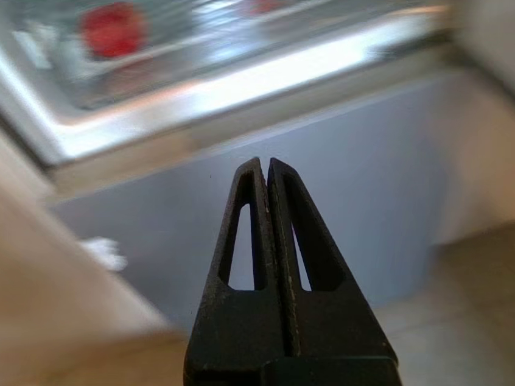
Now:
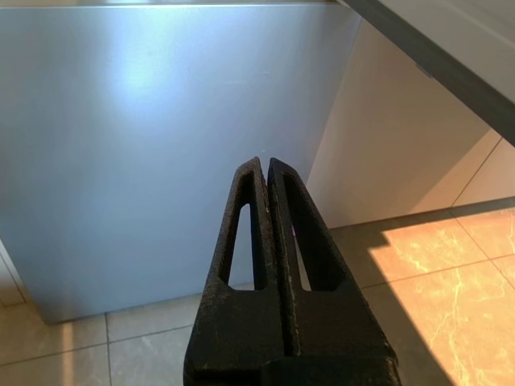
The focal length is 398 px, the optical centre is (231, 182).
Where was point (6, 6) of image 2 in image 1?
[135, 173]
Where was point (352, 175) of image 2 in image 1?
[502, 186]
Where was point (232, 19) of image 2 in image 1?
[347, 115]
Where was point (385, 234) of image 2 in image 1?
out of view
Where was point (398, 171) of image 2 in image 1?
out of view
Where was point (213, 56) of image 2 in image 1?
[332, 150]
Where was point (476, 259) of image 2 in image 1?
out of view
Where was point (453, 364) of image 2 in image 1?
out of view
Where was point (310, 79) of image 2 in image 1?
[444, 135]
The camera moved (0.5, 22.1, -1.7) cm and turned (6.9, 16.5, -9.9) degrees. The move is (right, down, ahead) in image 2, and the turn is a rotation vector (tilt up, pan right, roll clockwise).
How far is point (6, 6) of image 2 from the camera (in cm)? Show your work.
In image 1: (135, 173)
Lens distortion: small
Corrected for the turn = (135, 173) rotated by (-6.9, -16.5, 9.9) degrees = (0, 194)
Disparity in y = 194 - 6 = 188 px
Pixels from centre = 194 - 182 = 12 px
Depth = (focal length * move down - pixels from centre * move ahead) / disparity = (398 * 22.1 - 12 * (-1.7)) / 188 = (8795.8 - (-20.4)) / 188 = 8816.2 / 188 = 46.9 cm
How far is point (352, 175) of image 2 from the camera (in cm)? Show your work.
In image 1: (502, 186)
Lens distortion: small
Corrected for the turn = (502, 186) rotated by (-6.9, -16.5, 9.9) degrees = (353, 263)
Disparity in y = 263 - 175 = 88 px
Pixels from centre = 263 - 182 = 81 px
Depth = (focal length * move down - pixels from centre * move ahead) / disparity = (398 * 22.1 - 81 * (-1.7)) / 88 = (8795.8 - (-137.7)) / 88 = 8933.5 / 88 = 101.5 cm
